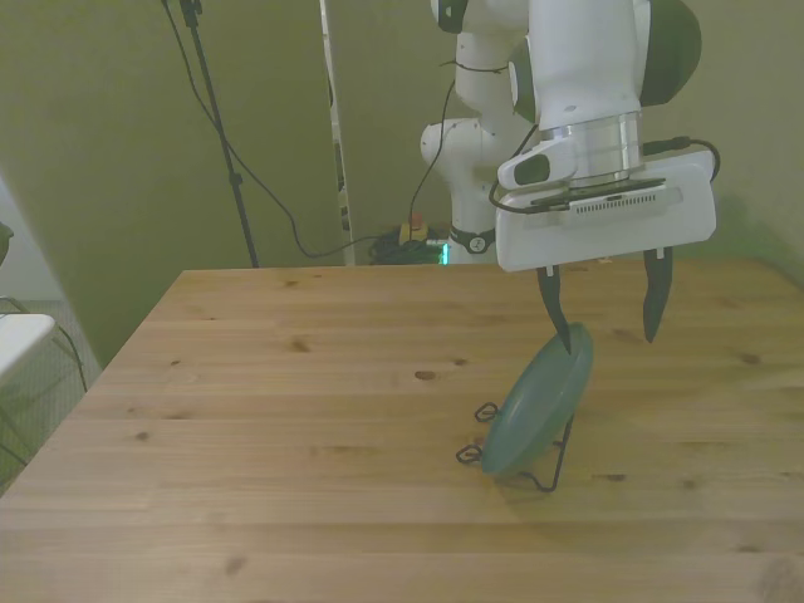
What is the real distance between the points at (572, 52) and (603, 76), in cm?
3.2
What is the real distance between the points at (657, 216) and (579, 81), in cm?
14.1
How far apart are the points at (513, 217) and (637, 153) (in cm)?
11.5
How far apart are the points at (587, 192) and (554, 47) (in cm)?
12.3
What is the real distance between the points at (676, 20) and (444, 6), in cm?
42.7
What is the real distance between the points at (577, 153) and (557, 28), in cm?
9.9
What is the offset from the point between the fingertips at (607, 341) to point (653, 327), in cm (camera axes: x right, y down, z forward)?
3.6, -1.5, -2.2
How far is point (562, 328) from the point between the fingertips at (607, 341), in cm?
5.2
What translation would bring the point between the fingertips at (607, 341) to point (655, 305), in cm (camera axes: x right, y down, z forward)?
3.4, -3.7, -2.9
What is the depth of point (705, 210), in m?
0.432
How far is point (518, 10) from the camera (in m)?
0.619
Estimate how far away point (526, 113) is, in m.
0.484
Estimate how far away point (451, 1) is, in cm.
75.6
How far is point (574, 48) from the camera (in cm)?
38.6
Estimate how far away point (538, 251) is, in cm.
46.4
